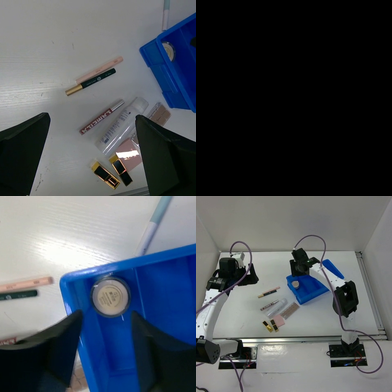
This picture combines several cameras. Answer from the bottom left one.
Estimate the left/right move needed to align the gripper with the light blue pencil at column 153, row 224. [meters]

Probably 0.067 m to the right.

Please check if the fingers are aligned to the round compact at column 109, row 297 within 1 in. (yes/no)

No

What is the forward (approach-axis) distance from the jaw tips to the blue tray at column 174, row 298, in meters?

About 0.078 m.

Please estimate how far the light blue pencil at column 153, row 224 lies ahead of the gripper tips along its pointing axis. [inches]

About 6.0 in, forward only.

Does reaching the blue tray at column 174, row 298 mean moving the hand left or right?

Should be right.

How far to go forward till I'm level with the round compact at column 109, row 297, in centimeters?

Approx. 6.8 cm.

